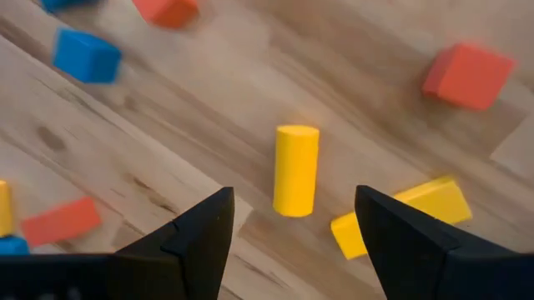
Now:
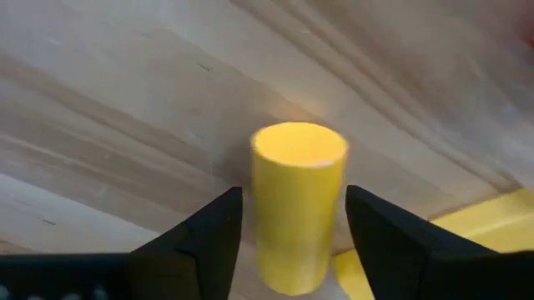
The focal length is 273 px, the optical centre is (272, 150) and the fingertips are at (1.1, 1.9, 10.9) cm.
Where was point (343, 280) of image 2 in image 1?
[334, 228]
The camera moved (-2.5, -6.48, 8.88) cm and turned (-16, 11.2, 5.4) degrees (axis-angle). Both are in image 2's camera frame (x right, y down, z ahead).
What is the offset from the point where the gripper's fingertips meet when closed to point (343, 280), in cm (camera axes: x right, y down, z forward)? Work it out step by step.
Same point in image 1: (334, 228)
Lens distortion: small
With the camera's turn undone = (334, 228) rotated by (16, -11.2, -5.4) degrees = (281, 145)
Parallax in y = 145 - 280 = -135 px
Pixels from centre = 145 - 150 = -5 px
Depth = (focal length * move down - pixels from centre * move ahead) / parallax = (273 * (-6.48) - (-5) * 8.88) / (-135) = (-1769.04 - (-44.4)) / (-135) = -1724.64 / (-135) = 12.8 cm
Right of the camera = (x - centre x) * depth / focal length = (343 - 272) * 12.8 / 273 = 3.3 cm
Down from the camera = (y - centre y) * depth / focal length = (280 - 150) * 12.8 / 273 = 6.1 cm
From the fingertips = (right, down, depth) - fingertips = (3.3, 6.1, 12.8) - (1.1, 1.9, 10.9) = (2.2, 4.2, 1.9) cm
If I closed now, would that point be between the fingertips? no
